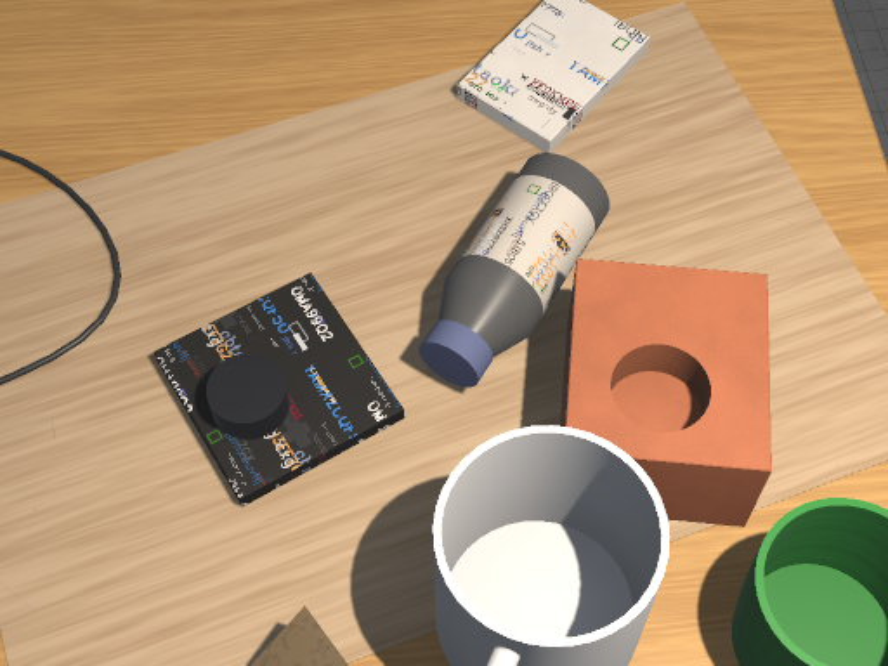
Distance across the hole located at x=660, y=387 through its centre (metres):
0.040m
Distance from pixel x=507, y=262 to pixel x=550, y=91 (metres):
0.133m
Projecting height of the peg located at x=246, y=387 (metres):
0.016m
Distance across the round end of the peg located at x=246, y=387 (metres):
0.034m
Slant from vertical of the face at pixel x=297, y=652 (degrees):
53 deg
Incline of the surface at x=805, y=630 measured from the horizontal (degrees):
0 deg
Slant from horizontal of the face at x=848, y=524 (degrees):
89 deg
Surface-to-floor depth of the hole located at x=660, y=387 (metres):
0.023m
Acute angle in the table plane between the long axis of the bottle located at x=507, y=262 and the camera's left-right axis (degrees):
60 deg
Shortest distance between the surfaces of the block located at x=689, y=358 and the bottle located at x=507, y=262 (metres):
0.008m
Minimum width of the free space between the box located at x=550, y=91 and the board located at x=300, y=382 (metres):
0.130m
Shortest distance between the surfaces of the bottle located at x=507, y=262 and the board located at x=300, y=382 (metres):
0.019m
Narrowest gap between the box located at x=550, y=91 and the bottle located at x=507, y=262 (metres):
0.030m
